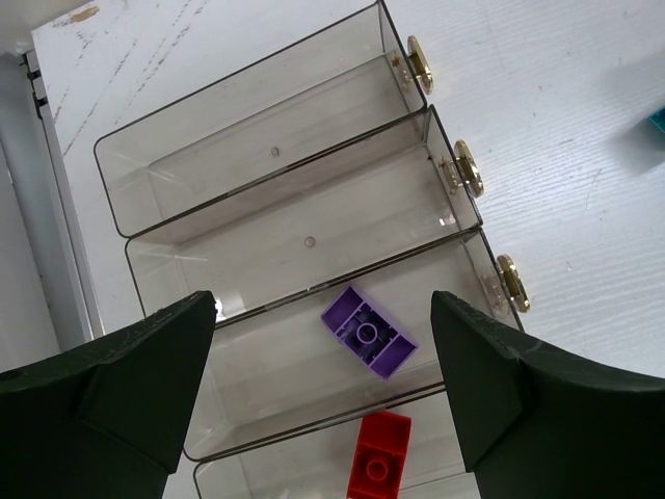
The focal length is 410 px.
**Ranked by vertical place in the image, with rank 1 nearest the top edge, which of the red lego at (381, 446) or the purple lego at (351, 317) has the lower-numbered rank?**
the purple lego

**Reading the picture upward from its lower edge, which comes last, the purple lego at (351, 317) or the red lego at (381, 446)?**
the purple lego

